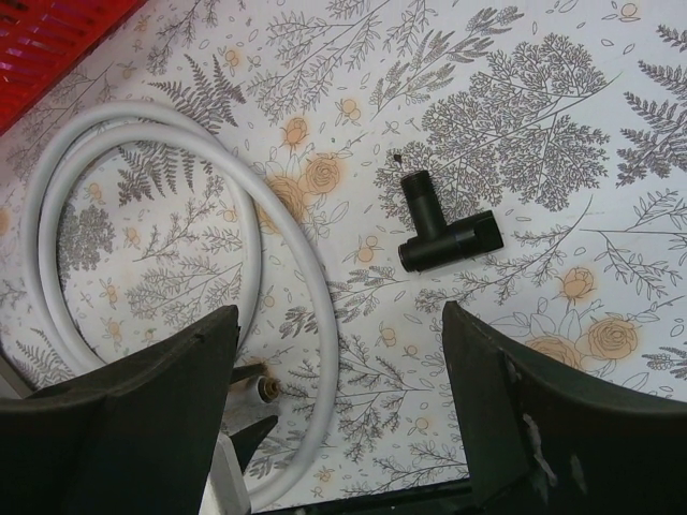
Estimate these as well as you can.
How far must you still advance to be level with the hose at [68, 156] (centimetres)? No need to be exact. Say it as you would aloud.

Twenty-five centimetres.

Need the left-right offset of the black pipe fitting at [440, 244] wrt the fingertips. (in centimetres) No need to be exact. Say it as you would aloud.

Six centimetres right.

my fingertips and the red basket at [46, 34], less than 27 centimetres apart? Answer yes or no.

No.

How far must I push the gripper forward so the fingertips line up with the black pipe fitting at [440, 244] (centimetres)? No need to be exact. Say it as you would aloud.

Ten centimetres.

